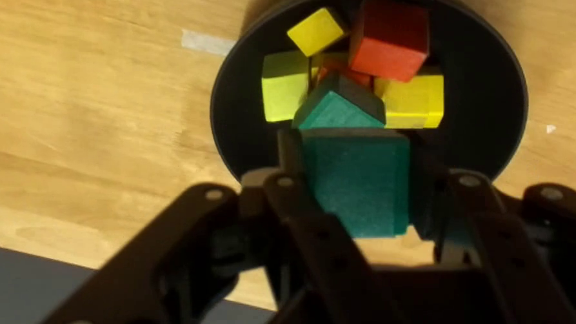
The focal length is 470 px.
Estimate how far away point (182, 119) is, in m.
0.359
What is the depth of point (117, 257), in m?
0.095
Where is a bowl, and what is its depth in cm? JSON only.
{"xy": [491, 105], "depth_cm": 27.3}
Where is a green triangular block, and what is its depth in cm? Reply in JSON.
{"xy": [341, 111], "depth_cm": 25.4}
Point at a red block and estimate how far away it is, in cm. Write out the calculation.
Position in the image: (390, 42)
Edges: (380, 77), (401, 2)
Apparent size = sqrt((401 - 380)**2 + (77 - 2)**2) = 78 px
Physical size ~ 4.5 cm
Distance from the camera = focal length * physical size / apparent size = 470 * 4.5 / 78 = 27.1 cm
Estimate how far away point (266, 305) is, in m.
0.508
